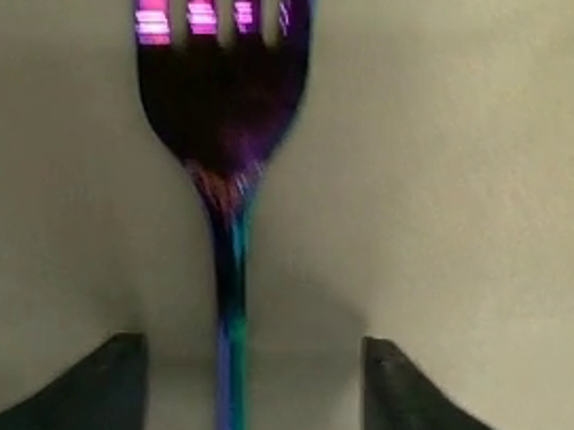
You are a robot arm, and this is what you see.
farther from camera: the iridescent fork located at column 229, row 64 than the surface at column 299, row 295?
No.
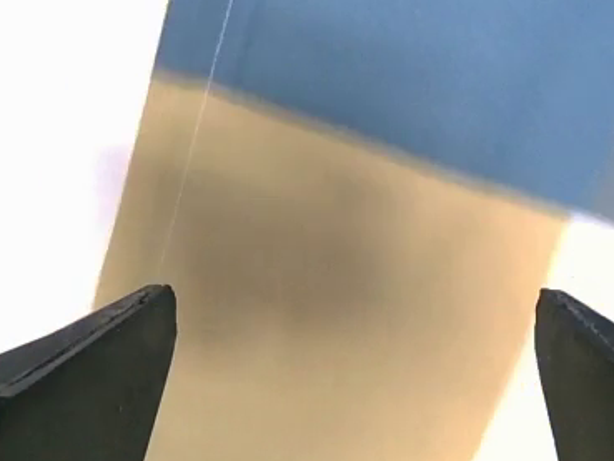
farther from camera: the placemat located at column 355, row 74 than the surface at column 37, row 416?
Yes.
